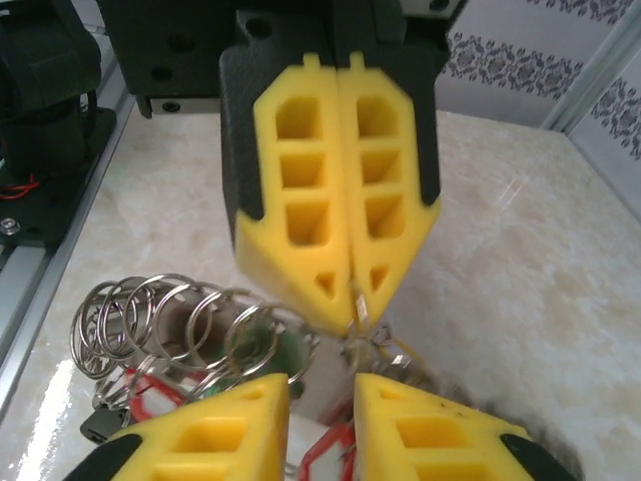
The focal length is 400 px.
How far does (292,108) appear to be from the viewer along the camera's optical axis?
0.09 meters

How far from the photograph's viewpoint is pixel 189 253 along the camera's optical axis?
352 millimetres

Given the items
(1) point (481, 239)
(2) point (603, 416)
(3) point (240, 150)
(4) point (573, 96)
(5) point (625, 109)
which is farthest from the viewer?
(4) point (573, 96)

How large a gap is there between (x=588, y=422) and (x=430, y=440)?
0.35 meters

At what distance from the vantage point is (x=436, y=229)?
45.2 centimetres

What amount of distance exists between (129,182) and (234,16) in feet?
1.11

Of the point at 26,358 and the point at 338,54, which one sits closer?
the point at 338,54

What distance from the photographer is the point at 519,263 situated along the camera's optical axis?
44.9 centimetres

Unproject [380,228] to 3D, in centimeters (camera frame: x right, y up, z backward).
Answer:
(1.6, 0.4, -10.6)

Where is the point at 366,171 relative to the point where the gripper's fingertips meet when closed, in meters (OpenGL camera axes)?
(0.011, 0.054, -0.007)

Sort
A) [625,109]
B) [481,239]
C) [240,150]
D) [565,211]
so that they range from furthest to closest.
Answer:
[625,109], [565,211], [481,239], [240,150]

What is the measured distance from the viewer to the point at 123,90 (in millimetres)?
490

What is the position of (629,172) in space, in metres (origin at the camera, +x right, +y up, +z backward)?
(0.500, 0.116, -0.631)

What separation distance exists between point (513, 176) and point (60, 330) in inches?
22.68

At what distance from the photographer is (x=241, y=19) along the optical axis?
93 mm

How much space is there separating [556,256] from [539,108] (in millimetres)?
409

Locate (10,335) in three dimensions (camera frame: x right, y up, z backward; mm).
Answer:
(-218, -64, -274)

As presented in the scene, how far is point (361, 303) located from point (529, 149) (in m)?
0.66

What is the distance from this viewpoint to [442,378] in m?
0.33

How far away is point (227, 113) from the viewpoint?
8.5 cm

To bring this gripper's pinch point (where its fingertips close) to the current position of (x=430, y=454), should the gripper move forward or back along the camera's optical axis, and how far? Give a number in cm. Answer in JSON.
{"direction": "back", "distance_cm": 3.4}

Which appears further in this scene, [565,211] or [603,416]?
[565,211]

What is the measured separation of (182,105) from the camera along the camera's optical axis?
12.7 centimetres

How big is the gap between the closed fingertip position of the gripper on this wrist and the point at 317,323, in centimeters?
1.7

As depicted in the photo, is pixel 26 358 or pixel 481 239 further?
pixel 481 239

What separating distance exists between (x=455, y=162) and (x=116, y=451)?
1.857 feet

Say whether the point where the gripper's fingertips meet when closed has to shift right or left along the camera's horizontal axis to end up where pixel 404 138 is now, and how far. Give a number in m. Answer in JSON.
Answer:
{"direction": "right", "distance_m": 0.020}
